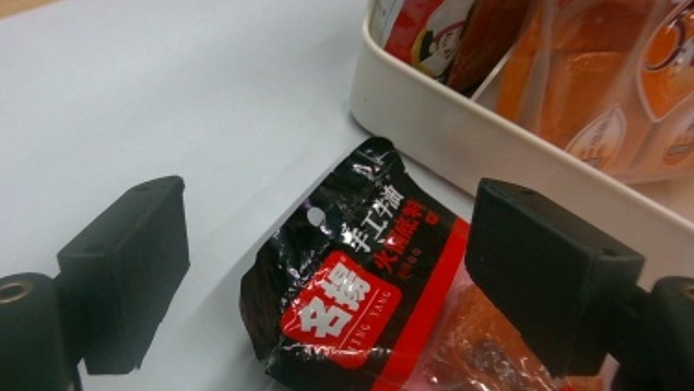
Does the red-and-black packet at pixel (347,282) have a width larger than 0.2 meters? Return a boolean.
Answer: False
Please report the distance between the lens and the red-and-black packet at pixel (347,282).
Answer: Around 152 millimeters.
